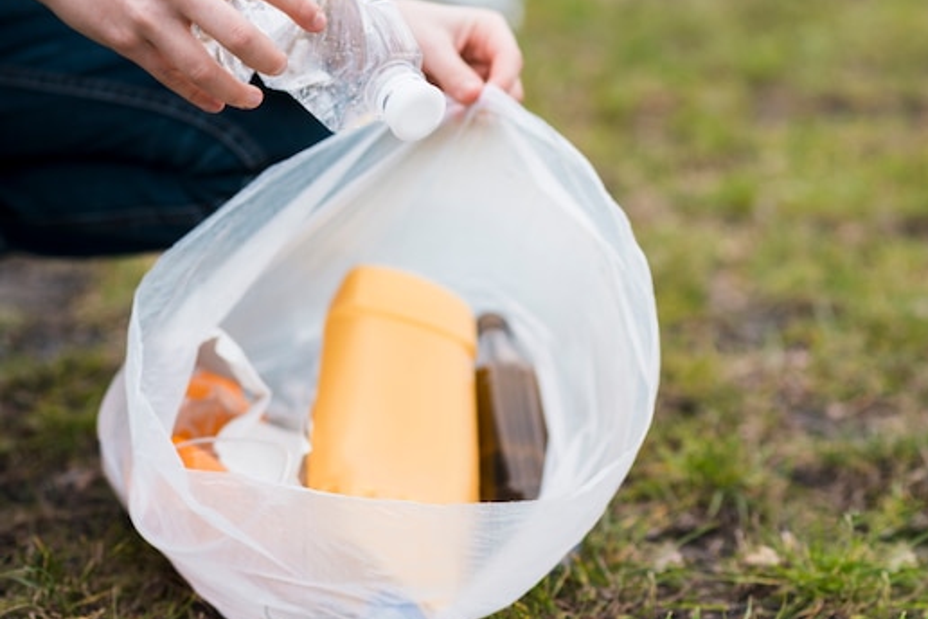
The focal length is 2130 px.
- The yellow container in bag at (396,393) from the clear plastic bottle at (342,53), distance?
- ~0.22 m
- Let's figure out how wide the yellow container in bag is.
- ~0.10 m
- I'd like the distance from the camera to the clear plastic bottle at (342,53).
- ~1.26 m
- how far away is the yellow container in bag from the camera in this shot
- ~1.34 m
